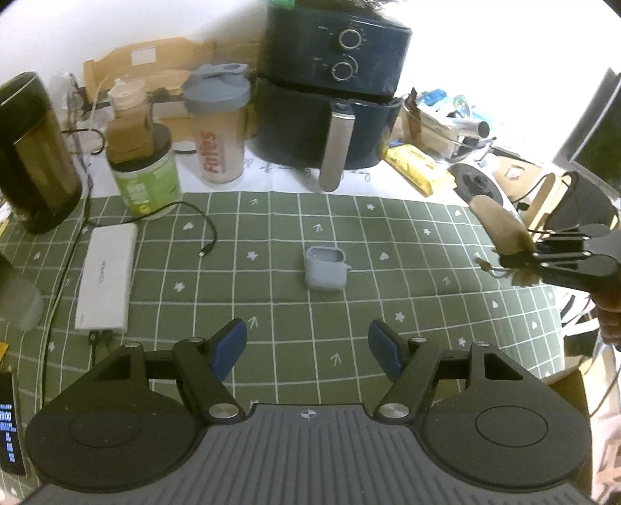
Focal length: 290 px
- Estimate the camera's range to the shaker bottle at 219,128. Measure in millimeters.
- about 352 mm
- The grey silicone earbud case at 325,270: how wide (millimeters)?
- about 60 mm
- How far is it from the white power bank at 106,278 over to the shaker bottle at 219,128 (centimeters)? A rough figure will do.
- about 25 cm
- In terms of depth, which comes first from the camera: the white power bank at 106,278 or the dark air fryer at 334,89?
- the white power bank
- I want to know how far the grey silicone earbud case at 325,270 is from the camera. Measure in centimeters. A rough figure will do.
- about 37 cm
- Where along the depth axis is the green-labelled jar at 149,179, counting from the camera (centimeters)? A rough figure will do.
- about 34 cm
